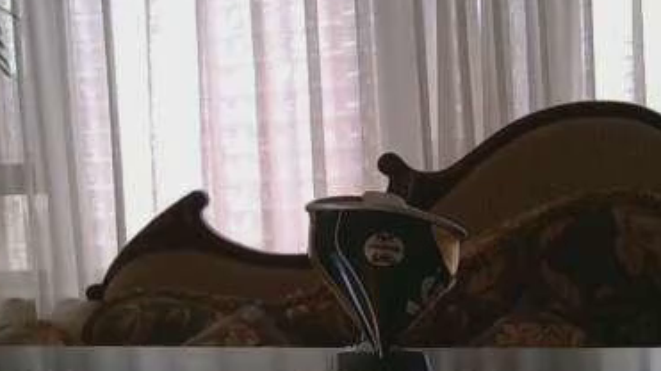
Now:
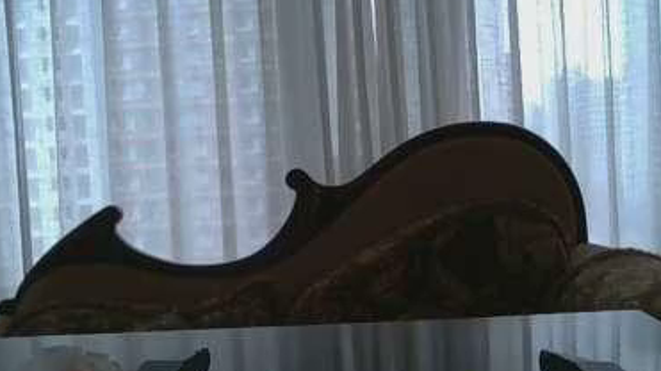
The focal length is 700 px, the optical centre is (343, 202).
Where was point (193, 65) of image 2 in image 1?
[289, 46]
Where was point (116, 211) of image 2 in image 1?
[203, 197]
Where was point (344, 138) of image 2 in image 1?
[444, 120]
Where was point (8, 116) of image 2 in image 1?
[104, 99]
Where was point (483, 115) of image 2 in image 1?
[599, 94]
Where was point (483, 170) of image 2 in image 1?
[599, 156]
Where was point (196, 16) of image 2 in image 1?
out of view
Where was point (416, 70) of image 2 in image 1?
[523, 46]
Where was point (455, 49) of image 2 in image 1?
[568, 22]
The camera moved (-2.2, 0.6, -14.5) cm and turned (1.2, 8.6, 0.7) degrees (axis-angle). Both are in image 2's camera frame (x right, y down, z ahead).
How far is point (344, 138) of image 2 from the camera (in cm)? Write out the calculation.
Match in image 1: (444, 120)
Lens distortion: small
Corrected for the turn = (444, 120) rotated by (-1.2, -8.6, -0.7) degrees = (337, 135)
Parallax in x = 337 − 344 = -7 px, too small to triangulate
Depth ≈ 257.4 cm
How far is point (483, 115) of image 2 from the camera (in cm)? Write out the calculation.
Match in image 1: (599, 94)
Lens distortion: small
Corrected for the turn = (599, 94) rotated by (-1.2, -8.6, -0.7) degrees = (484, 111)
Parallax in y = 111 − 115 = -4 px, too small to triangulate
Depth ≈ 257.5 cm
